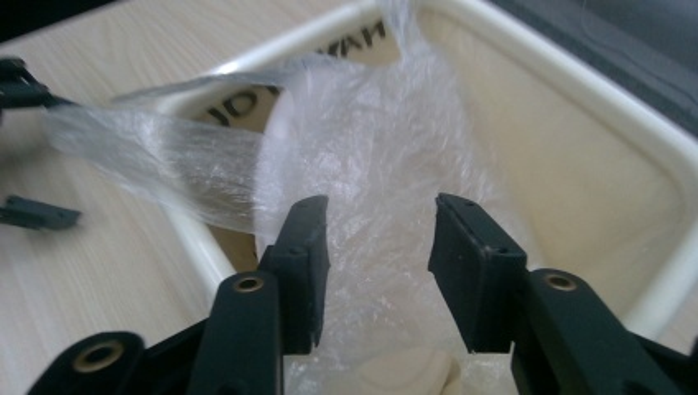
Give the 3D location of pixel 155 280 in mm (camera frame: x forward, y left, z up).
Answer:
(244, 132, -57)

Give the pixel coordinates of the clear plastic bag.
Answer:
[369,148]

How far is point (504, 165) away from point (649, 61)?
5.100 ft

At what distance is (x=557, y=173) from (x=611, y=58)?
4.885ft

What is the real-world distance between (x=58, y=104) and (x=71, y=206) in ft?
0.260

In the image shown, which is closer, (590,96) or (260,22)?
(590,96)

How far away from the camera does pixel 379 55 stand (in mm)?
186

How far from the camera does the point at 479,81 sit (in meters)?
0.179

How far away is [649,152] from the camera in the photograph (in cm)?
13.3

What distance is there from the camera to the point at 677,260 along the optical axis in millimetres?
103

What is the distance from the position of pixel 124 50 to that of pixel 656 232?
42.7cm

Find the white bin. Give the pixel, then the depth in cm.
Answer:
(577, 91), 14.5 cm

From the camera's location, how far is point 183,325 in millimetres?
231

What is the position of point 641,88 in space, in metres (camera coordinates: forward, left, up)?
(1.222, -1.007, 0.378)

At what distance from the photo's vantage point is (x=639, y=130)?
0.439 ft

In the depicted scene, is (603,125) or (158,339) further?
(158,339)

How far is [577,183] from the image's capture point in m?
0.164

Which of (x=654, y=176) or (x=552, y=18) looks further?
(x=552, y=18)

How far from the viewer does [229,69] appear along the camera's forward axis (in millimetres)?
139
